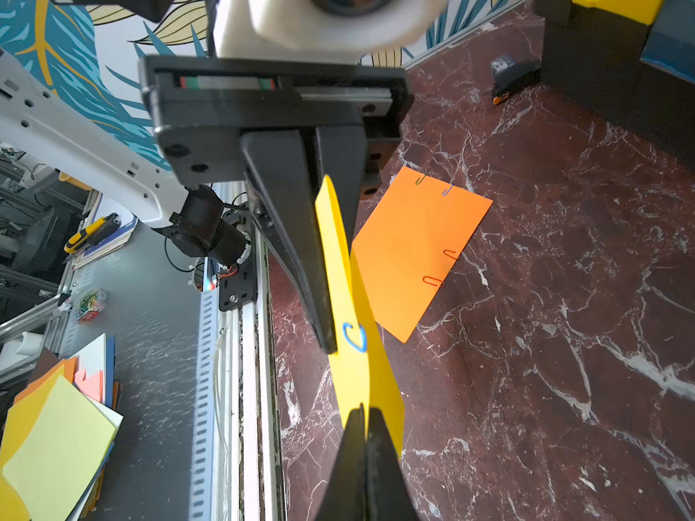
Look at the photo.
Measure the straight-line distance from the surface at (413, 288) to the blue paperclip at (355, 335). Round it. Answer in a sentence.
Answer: distance from the surface at (413, 288) to the blue paperclip at (355, 335) is roughly 12 in
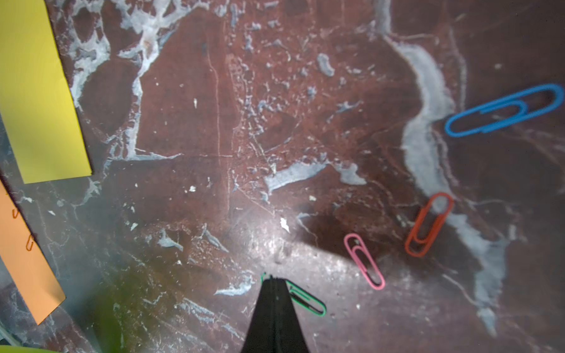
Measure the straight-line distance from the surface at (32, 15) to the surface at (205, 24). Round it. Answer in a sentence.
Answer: distance from the surface at (32, 15) to the surface at (205, 24) is roughly 7 in
